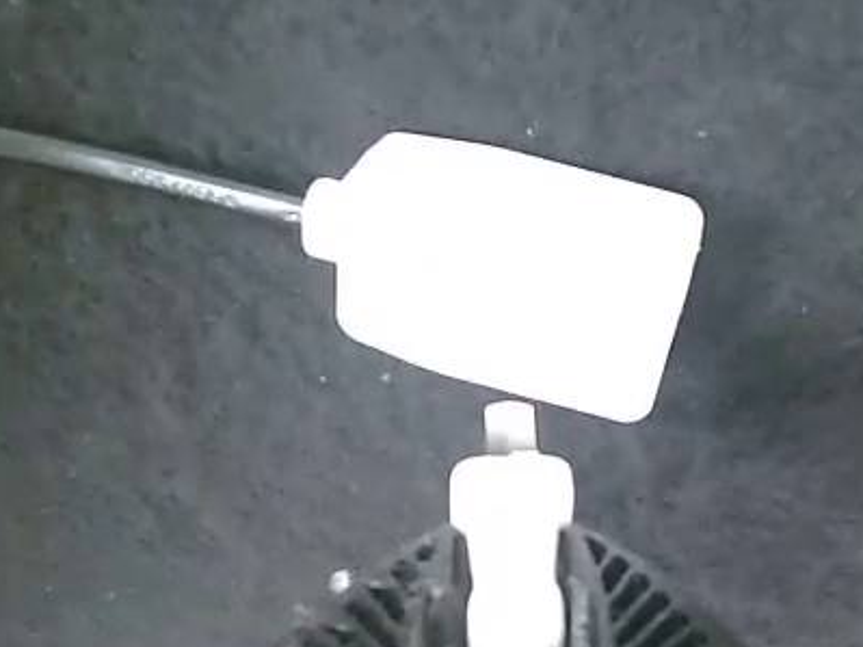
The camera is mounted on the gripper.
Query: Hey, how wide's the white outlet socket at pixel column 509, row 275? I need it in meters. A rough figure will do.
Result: Roughly 0.03 meters
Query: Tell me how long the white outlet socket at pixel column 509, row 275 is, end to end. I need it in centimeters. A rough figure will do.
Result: Roughly 6 centimeters
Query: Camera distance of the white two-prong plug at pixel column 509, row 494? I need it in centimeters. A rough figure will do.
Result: Roughly 13 centimeters
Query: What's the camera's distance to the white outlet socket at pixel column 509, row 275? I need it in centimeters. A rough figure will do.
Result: Roughly 14 centimeters
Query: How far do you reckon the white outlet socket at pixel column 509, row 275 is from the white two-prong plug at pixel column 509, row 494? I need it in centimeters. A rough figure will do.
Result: Roughly 3 centimeters
